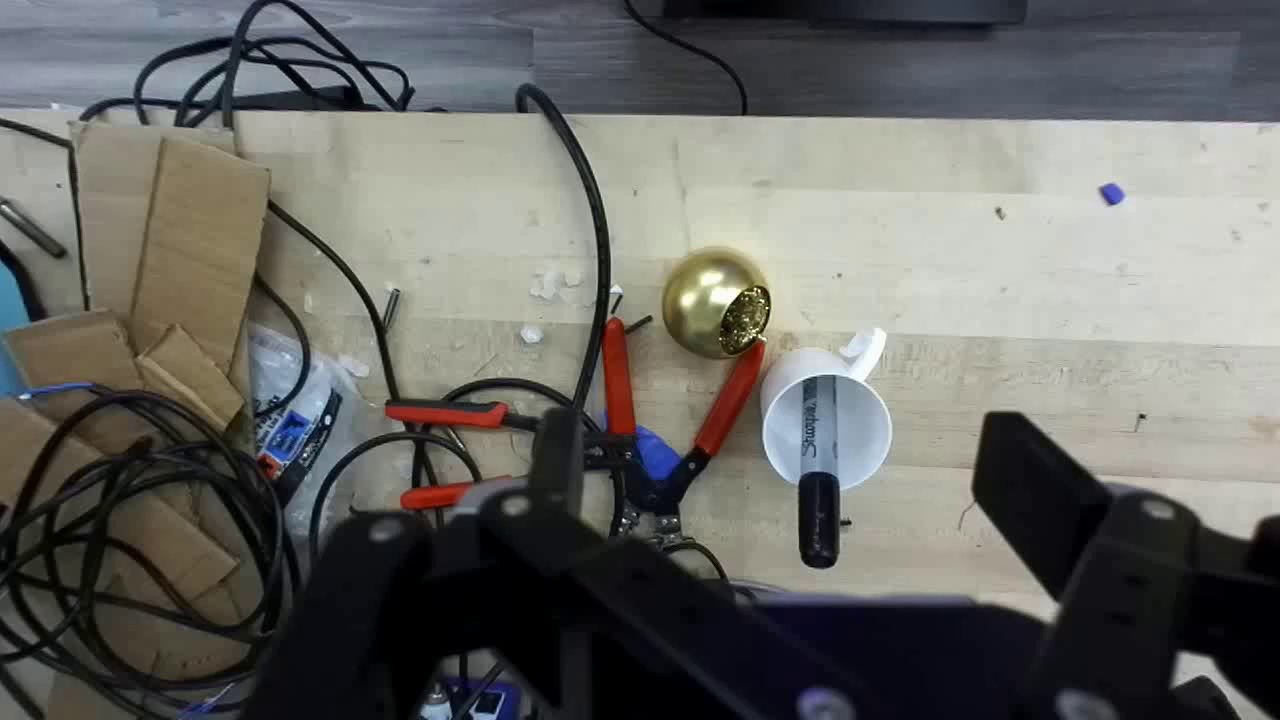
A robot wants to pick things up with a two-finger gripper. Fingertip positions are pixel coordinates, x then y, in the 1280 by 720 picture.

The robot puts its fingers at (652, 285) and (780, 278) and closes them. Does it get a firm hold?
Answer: Yes

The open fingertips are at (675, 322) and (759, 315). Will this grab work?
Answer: No

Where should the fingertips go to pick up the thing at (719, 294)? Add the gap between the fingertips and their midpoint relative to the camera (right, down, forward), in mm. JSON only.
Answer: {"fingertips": [[648, 309], [785, 296]], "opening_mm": 84, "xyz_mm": [44, -36, 451]}

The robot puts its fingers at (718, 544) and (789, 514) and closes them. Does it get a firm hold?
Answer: No

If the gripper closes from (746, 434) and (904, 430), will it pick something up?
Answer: Yes

